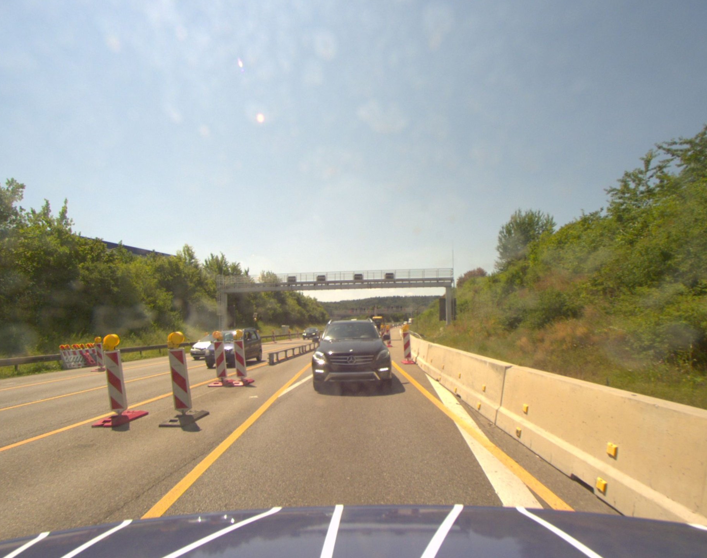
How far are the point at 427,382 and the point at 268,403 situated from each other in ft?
14.7

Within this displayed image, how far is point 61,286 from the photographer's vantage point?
957 inches

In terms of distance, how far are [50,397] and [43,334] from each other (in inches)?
622

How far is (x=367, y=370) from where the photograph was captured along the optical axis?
8.43 m

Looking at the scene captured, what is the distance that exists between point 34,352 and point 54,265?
344 inches

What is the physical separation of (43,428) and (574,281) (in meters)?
20.4

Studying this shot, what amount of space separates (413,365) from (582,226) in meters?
19.8

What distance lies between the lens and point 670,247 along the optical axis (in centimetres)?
1094

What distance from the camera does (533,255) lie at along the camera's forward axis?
111 ft

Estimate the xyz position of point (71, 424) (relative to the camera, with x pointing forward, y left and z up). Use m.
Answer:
(6.14, 5.36, -2.75)

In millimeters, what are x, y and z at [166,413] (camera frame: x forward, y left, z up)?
(6858, 3914, -2796)

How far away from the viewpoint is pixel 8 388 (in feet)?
37.4

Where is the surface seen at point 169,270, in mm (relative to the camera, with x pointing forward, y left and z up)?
(41375, 21816, 866)

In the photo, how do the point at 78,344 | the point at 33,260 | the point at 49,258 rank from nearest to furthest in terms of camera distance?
the point at 78,344 → the point at 49,258 → the point at 33,260

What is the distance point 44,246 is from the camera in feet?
74.6

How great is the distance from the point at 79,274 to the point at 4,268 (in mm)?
4062

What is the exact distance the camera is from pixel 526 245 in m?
38.8

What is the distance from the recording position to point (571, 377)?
1046 centimetres

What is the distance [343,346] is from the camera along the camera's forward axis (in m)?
8.94

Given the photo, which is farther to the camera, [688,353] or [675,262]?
[675,262]

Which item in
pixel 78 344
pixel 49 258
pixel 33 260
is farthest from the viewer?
pixel 33 260

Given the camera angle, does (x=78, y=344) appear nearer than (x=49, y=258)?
Yes

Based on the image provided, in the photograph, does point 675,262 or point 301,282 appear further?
point 301,282
